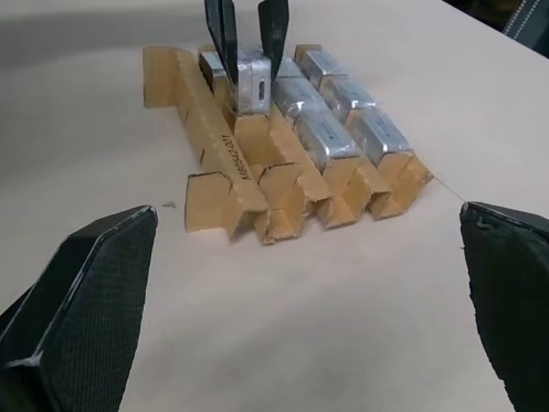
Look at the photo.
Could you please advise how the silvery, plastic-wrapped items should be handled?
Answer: Grip gently, without crushing them.
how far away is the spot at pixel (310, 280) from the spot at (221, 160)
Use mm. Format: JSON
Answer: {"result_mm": 92}
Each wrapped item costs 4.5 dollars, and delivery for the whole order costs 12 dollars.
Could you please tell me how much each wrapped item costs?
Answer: Each wrapped item costs 4.5 dollars.
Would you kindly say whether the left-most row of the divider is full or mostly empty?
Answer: Mostly empty.
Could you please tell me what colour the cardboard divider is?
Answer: Brown.
